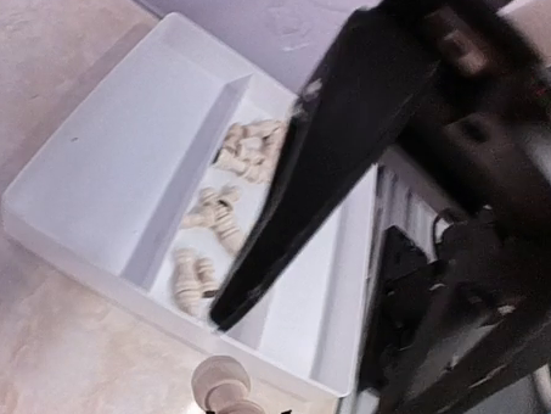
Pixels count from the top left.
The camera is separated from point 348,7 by 17 inches.
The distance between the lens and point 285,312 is 13 inches.
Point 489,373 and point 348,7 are 17 inches apart.
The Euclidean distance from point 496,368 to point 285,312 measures 10 inches.
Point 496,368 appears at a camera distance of 4 inches.
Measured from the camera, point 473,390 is 4 inches away.
